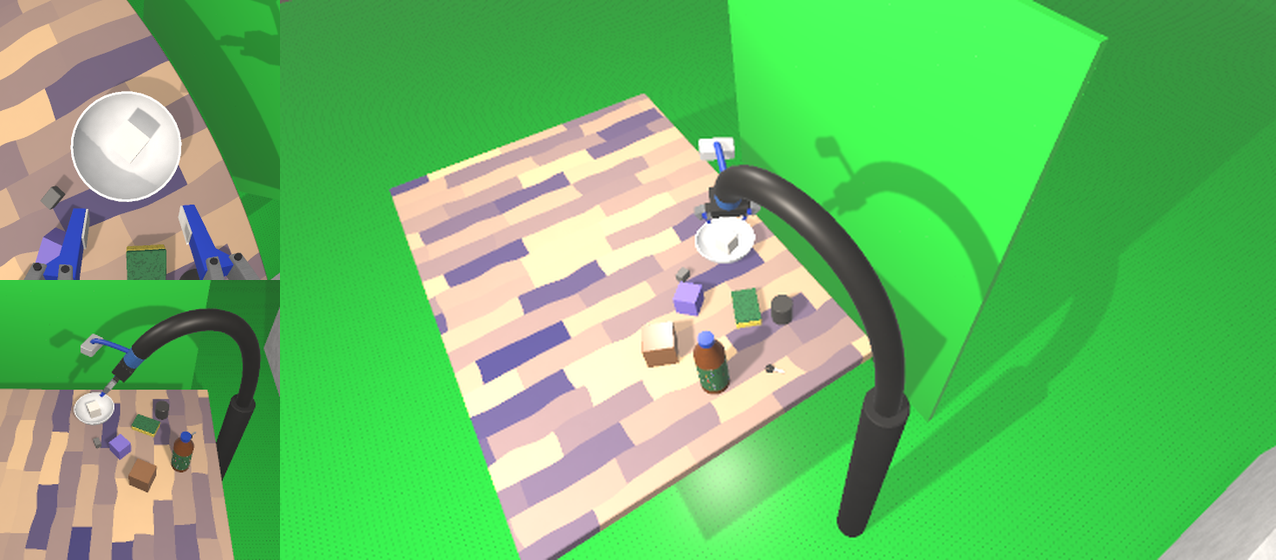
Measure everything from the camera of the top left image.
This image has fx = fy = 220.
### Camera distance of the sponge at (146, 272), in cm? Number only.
26.5

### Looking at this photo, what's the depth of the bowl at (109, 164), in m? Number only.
0.301

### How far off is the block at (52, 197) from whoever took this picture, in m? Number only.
0.274

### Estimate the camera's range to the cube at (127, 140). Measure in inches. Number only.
10.5

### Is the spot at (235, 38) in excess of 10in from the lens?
yes

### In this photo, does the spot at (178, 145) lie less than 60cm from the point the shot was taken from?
yes

